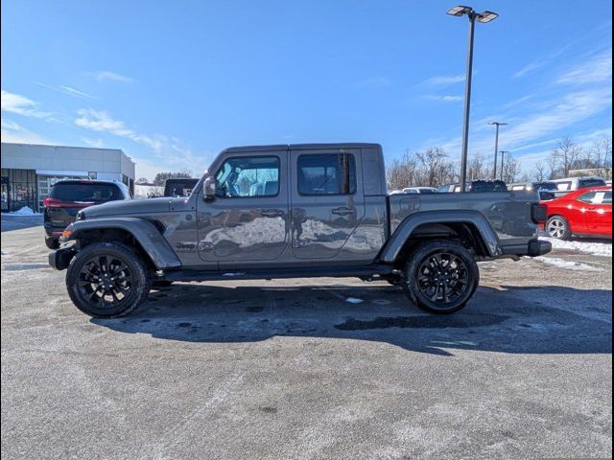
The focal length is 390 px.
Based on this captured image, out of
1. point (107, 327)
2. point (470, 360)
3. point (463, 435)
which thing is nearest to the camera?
point (463, 435)

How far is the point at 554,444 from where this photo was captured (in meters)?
2.35

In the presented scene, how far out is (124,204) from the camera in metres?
4.84

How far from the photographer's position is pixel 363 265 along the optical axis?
4969 millimetres

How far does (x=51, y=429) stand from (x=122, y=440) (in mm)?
484

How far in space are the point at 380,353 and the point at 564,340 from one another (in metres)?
1.97

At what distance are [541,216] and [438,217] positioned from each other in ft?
4.38

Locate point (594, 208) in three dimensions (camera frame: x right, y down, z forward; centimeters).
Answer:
(800, -60, 1084)

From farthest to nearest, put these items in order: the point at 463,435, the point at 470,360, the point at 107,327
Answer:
the point at 107,327
the point at 470,360
the point at 463,435

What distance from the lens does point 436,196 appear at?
4906 millimetres

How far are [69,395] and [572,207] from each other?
503 inches

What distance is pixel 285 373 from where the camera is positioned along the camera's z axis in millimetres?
3260

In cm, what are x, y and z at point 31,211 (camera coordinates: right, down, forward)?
(-2286, -155, 3225)

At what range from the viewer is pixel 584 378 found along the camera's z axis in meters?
3.16

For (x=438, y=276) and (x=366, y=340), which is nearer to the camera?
(x=366, y=340)

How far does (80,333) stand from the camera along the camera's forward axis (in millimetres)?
4195

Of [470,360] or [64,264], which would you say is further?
[64,264]

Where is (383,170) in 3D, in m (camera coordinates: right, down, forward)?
(0.97, -0.76, 4.96)

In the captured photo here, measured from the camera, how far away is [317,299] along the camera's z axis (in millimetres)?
5562

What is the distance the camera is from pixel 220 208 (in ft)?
15.5

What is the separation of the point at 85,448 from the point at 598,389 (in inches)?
142

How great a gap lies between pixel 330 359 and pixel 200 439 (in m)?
1.43

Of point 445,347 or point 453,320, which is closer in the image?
point 445,347
